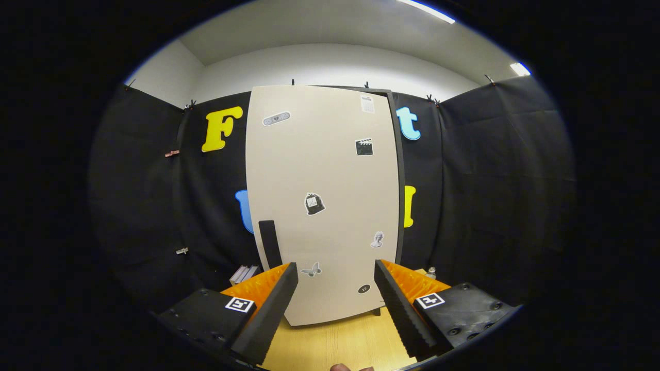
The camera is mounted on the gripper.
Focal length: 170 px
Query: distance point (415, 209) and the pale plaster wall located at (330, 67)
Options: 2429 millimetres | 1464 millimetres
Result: 1464 millimetres
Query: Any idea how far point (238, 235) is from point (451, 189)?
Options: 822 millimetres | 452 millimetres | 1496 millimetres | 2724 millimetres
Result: 1496 millimetres
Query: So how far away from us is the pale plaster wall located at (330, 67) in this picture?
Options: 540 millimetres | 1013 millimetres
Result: 1013 millimetres
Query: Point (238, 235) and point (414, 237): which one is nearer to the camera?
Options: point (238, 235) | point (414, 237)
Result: point (238, 235)
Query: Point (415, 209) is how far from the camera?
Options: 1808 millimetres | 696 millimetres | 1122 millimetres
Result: 1122 millimetres
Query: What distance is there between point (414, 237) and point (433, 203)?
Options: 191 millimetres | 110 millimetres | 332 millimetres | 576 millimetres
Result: 332 millimetres
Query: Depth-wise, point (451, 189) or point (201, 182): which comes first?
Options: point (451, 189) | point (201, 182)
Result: point (201, 182)
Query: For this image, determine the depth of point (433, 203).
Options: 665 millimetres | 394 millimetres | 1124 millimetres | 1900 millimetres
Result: 1124 millimetres
